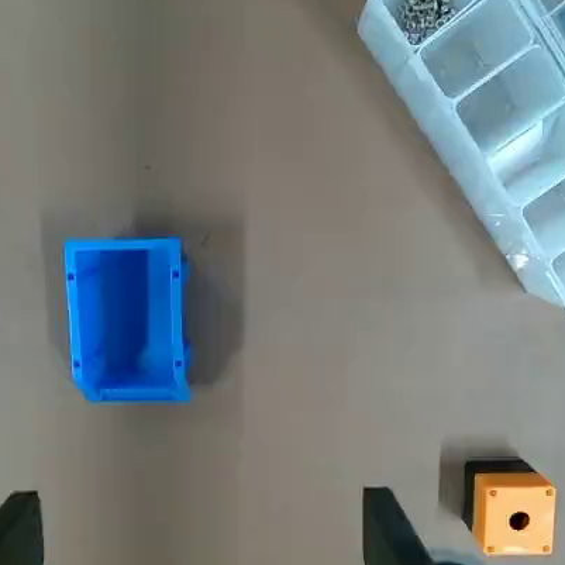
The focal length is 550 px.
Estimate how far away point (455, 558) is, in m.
0.641
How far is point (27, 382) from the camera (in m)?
0.632
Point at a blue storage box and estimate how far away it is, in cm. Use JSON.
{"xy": [124, 283], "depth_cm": 60.7}
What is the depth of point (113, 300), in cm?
61.1
